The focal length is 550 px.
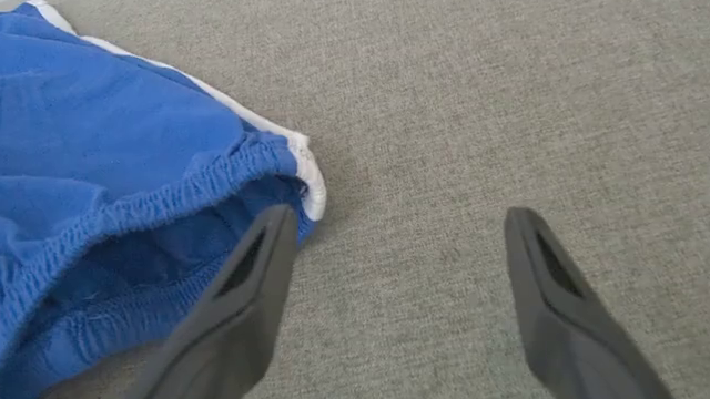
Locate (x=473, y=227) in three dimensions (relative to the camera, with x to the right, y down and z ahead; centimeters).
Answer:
(4.0, 0.9, 18.5)

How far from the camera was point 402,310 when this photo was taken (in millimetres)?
178

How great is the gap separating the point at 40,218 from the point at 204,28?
0.14m

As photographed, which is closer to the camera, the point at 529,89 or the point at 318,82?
the point at 529,89

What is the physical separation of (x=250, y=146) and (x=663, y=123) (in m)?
0.14

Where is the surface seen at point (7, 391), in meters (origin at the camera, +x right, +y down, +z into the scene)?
(-0.107, 0.059, 0.181)

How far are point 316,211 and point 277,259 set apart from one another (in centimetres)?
9.4

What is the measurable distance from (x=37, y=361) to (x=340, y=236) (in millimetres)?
100

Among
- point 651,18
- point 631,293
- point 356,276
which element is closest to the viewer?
point 631,293

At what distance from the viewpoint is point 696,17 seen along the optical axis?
206 mm

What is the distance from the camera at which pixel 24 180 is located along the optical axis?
194 mm

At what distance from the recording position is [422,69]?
0.748 feet

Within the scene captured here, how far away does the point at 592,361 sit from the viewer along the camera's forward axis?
2.98 inches

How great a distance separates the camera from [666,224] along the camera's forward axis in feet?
0.55

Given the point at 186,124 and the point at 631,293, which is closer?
the point at 631,293

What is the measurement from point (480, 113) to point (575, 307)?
0.13 meters

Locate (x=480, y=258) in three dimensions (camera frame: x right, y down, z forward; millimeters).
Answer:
(41, 19, 179)

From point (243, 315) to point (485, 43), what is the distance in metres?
0.18

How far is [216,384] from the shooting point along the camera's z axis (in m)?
0.08

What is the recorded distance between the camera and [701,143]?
0.582 feet

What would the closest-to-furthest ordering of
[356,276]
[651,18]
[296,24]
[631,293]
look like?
[631,293]
[356,276]
[651,18]
[296,24]

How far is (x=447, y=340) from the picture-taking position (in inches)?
6.70
